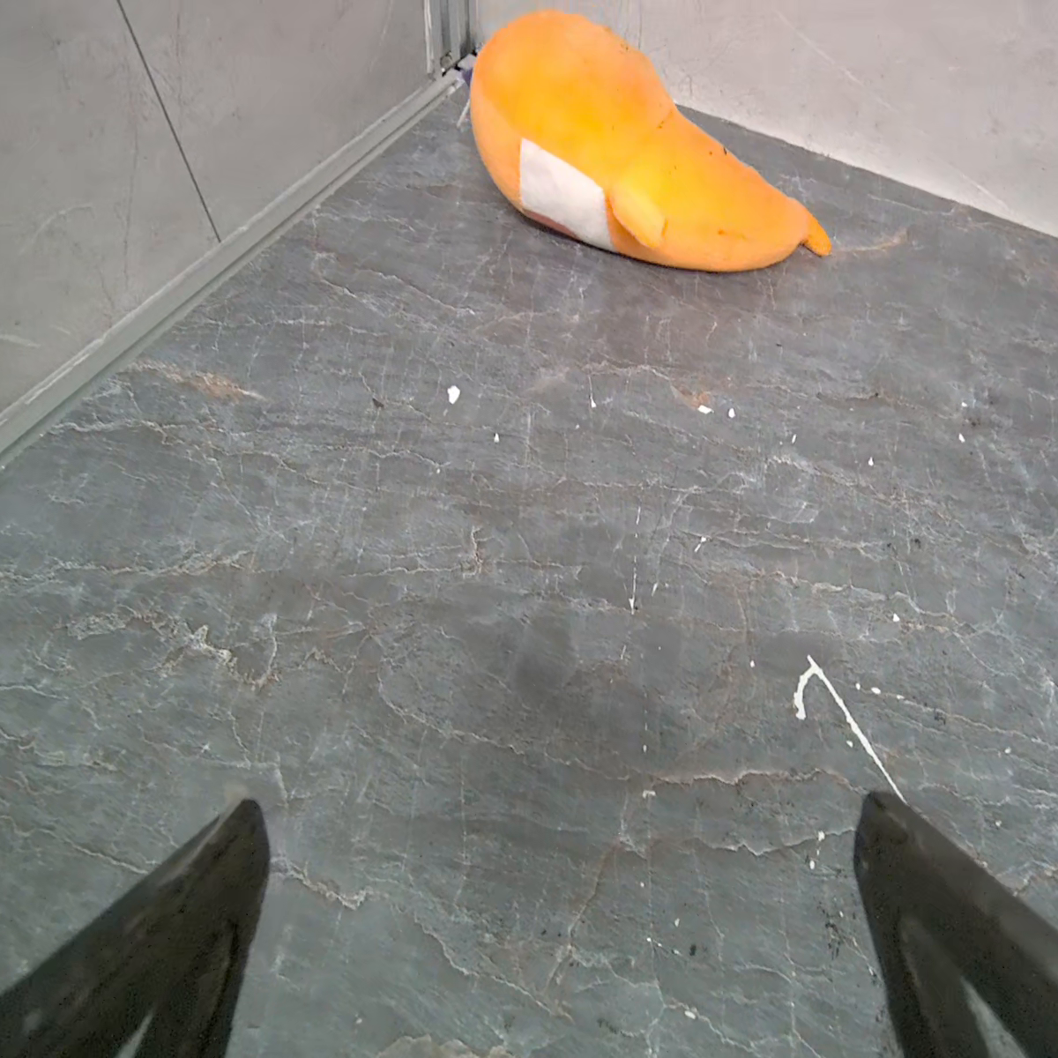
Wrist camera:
What is the length of the soft orange whale plush at its widest or tallest, whichever is longer? A rough figure will do. Answer in a sentence.

The longest visible dimension of the soft orange whale plush is 0.17 metres.

Find the distance between the soft orange whale plush and the camera. A rough figure will do. Answer in a sentence.

The soft orange whale plush is at a depth of 0.31 metres.

